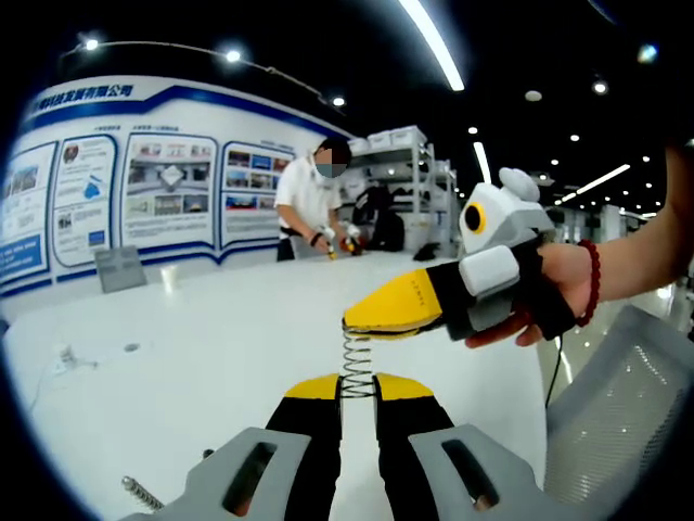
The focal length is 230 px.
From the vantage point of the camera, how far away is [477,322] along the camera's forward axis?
114 mm

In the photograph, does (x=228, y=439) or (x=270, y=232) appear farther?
(x=270, y=232)

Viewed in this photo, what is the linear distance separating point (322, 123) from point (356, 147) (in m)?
0.88

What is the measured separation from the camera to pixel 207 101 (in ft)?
4.91

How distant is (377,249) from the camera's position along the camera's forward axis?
2.44 m

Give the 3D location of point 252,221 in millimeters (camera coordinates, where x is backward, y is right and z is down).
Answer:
(-2264, -1075, -474)

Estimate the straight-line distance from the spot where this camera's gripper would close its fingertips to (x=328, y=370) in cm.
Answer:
22.0

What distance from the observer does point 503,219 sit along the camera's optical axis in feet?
0.46

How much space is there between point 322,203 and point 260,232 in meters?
1.17

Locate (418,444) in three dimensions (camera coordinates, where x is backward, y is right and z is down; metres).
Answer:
(-0.052, 0.019, 0.053)

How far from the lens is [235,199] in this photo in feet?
6.75

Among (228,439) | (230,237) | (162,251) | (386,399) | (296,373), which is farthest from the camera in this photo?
(230,237)

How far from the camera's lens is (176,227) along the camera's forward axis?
159.0 cm

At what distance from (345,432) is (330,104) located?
11.638 feet

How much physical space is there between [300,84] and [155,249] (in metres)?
2.47

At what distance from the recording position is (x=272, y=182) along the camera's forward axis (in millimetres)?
2383

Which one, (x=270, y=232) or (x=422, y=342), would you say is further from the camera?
(x=270, y=232)

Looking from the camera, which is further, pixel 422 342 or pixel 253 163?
pixel 253 163

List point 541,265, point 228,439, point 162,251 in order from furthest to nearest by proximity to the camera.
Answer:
point 162,251 → point 228,439 → point 541,265

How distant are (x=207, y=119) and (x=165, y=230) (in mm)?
1135

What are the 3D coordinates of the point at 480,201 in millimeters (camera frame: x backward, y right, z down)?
(-166, 107, -54)

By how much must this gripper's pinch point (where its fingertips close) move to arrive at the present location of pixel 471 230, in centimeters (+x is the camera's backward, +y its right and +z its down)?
(-6.7, 10.1, -9.0)

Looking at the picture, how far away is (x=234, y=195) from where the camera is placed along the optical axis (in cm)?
203.8

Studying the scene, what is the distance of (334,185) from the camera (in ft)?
5.19

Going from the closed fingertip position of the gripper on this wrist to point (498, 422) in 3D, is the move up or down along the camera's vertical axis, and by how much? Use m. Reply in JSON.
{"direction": "down", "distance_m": 0.118}

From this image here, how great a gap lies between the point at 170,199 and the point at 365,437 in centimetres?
221.1

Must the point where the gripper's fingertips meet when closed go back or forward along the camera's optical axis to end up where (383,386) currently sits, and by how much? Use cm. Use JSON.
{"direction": "back", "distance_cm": 2.6}
